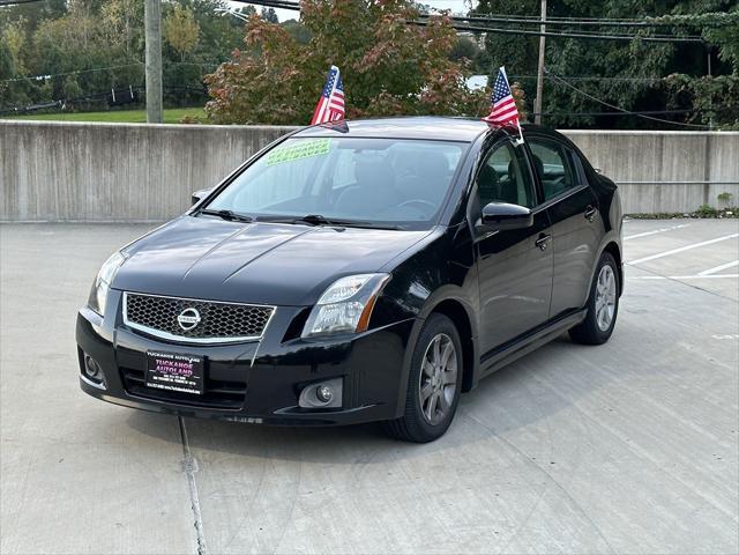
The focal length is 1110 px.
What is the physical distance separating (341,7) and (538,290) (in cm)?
1048

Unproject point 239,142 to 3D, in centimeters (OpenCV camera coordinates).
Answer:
(-172, -178, 1475)

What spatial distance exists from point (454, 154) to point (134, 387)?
7.71 feet

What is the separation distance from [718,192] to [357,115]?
555cm

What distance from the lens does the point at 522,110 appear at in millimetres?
18438

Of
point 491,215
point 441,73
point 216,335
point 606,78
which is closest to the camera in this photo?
point 216,335

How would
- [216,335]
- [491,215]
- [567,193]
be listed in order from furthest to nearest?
[567,193], [491,215], [216,335]

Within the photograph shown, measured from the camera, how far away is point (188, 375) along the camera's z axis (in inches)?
204

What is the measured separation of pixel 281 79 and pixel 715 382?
10.5m

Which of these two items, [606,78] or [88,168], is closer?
[88,168]

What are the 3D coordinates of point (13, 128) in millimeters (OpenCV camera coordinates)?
(-4402, -1834, 13766)

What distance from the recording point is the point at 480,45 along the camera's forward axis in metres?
51.5

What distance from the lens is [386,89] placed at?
16562mm

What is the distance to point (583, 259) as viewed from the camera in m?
7.55

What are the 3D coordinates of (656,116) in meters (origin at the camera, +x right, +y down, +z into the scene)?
(11.70, -6.57, 45.41)

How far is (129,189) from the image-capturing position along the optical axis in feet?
47.0

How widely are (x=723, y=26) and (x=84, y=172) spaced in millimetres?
23044

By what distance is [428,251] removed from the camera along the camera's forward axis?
5711mm

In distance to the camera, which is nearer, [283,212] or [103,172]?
[283,212]

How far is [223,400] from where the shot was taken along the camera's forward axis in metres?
5.22

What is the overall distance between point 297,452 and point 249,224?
1.37 meters

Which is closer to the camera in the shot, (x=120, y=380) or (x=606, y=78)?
(x=120, y=380)

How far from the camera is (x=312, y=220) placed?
20.3ft
